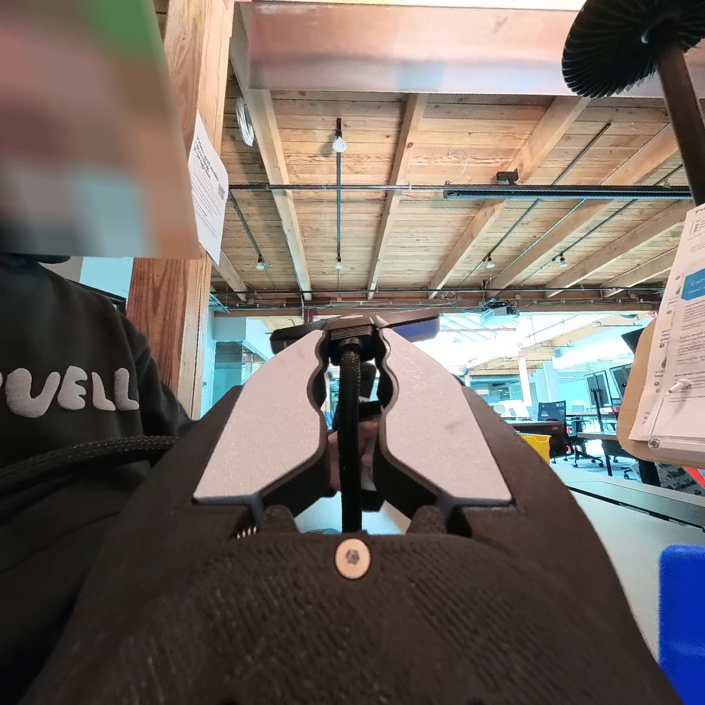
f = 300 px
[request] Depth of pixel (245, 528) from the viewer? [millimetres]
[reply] About 61mm from the camera.
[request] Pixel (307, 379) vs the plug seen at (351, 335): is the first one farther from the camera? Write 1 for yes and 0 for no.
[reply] 0
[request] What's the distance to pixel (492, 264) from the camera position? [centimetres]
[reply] I'd estimate 477.0cm.
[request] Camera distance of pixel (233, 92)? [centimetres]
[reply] Around 226.7cm.
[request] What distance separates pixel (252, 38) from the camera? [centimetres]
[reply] It's roughly 150.0cm from the lens.
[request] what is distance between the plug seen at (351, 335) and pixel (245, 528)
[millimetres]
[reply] Estimated: 85mm.
